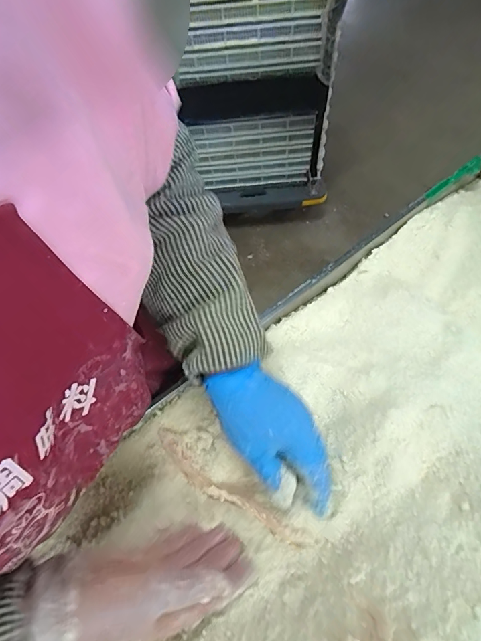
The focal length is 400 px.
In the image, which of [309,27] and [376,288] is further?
[309,27]

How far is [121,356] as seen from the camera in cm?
28.4

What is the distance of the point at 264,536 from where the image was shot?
0.391 meters

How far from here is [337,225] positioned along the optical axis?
5.879 ft

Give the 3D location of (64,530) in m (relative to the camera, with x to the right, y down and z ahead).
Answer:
(-0.175, 0.209, 0.398)

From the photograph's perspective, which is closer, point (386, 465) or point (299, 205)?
point (386, 465)

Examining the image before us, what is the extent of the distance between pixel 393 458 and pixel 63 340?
339mm

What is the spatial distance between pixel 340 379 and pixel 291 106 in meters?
1.190

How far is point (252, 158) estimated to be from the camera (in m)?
1.566

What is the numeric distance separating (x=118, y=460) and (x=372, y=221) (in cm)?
161.0

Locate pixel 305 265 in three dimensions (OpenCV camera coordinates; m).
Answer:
(0.267, -0.228, 1.653)

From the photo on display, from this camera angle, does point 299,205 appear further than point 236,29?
Yes

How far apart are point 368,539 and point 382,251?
0.355 meters

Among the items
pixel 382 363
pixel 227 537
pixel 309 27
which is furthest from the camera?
pixel 309 27

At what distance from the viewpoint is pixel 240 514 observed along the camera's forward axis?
40.2 cm

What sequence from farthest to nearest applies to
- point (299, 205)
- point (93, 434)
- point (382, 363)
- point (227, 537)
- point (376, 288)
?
point (299, 205)
point (376, 288)
point (382, 363)
point (227, 537)
point (93, 434)

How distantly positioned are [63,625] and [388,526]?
28.7cm

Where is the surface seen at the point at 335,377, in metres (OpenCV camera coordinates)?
(0.109, 0.064, 0.456)

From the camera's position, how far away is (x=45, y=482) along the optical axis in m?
0.236

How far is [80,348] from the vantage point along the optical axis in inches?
9.69

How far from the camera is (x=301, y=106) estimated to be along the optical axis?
1.340 m

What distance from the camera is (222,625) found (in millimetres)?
350

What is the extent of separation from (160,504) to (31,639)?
161 millimetres
